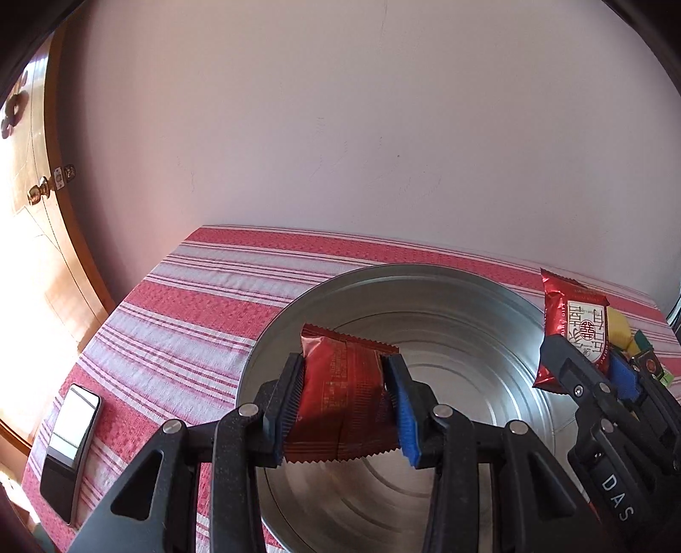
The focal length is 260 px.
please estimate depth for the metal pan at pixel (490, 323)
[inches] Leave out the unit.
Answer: 9.3
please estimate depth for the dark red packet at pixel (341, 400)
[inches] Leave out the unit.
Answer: 3.6
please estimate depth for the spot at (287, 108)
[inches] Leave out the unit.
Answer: 12.4
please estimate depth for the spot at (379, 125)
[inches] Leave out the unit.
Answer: 12.4
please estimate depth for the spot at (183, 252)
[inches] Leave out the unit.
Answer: 15.7
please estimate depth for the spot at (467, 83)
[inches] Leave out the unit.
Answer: 9.6
